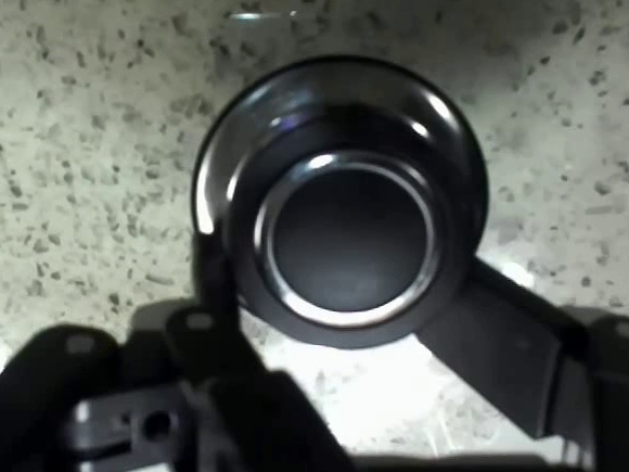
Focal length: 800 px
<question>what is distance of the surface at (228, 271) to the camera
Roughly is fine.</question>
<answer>6 inches</answer>
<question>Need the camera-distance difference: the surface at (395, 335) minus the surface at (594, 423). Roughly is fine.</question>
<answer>2 inches</answer>
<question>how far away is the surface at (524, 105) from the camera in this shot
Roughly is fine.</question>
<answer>8 inches</answer>
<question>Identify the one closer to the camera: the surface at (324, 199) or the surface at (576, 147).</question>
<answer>the surface at (324, 199)</answer>
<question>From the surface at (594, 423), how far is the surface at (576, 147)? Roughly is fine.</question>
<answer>4 inches</answer>
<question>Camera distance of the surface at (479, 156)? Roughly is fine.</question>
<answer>6 inches</answer>
